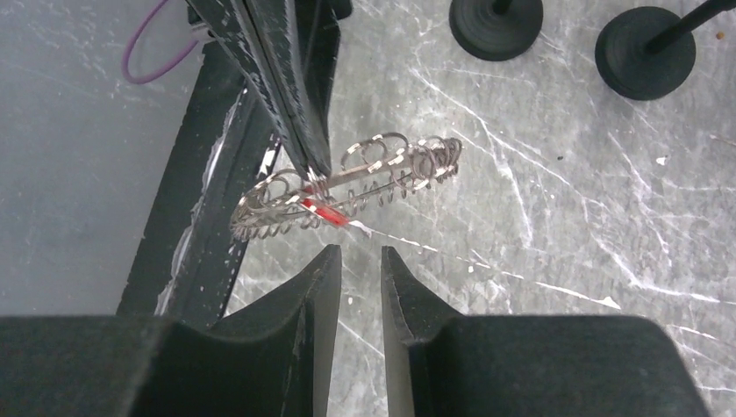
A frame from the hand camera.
relative depth the spot at pixel (577,291) wrt the spot at pixel (264,298) (centimeters)	34
depth to the spot at pixel (676,299) (centimeters)	43
estimated depth of the spot at pixel (321,86) (centimeters)	17
the spot at pixel (579,305) z distance from camera (centimeters)	43
spatial distance the spot at pixel (270,142) to the spot at pixel (579,305) (centimeters)	41
